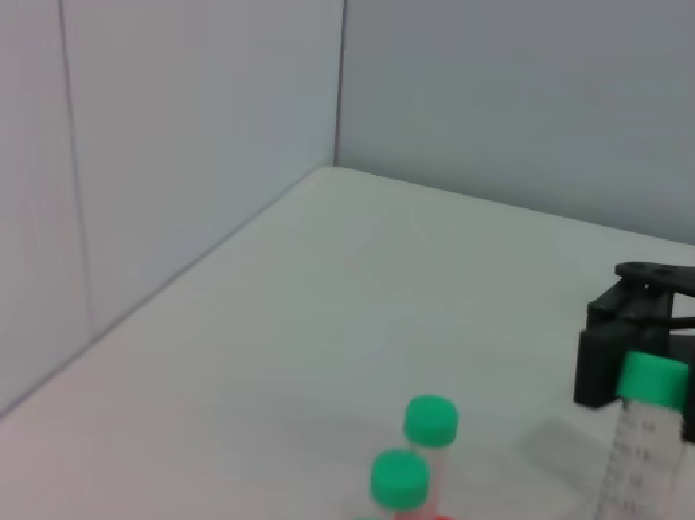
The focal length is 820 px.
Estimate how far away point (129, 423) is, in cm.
45.0
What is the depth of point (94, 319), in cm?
50.3
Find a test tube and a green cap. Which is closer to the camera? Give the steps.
Test tube: pixel (398, 473), depth ≈ 27.7 cm
Green cap: pixel (432, 419), depth ≈ 30.5 cm
Compare the depths: 27.7 < 30.5
Answer: test tube
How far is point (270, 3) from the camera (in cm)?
60.1
